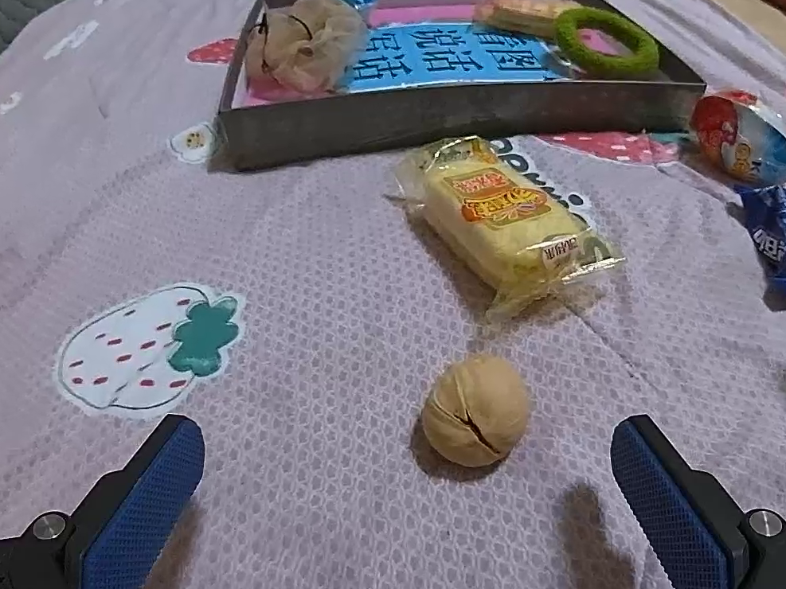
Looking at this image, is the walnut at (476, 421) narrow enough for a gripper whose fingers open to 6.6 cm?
Yep
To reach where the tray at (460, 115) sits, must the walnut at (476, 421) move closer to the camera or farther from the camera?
Farther
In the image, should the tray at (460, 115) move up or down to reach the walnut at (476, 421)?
Down
